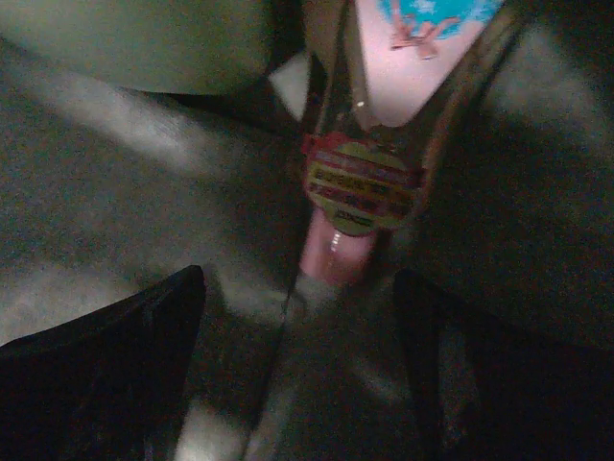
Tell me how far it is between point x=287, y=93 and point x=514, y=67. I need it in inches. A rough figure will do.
4 inches
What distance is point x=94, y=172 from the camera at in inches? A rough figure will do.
6 inches
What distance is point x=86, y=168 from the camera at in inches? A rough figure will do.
6 inches
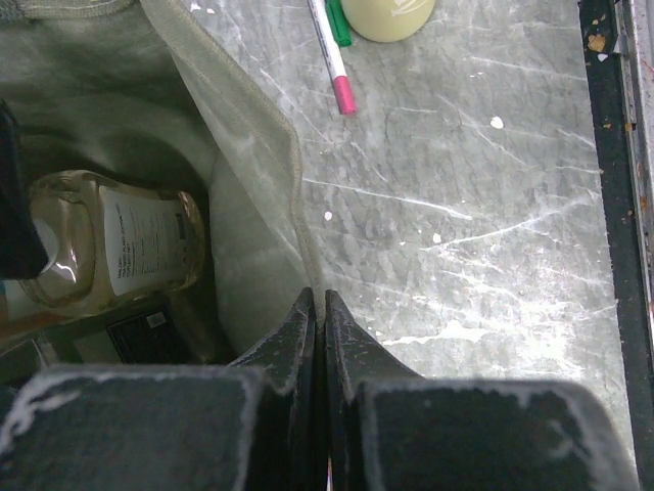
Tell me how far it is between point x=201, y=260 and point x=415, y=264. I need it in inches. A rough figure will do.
7 inches
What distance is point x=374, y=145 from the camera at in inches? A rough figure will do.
14 inches
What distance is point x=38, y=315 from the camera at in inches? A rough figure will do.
9 inches
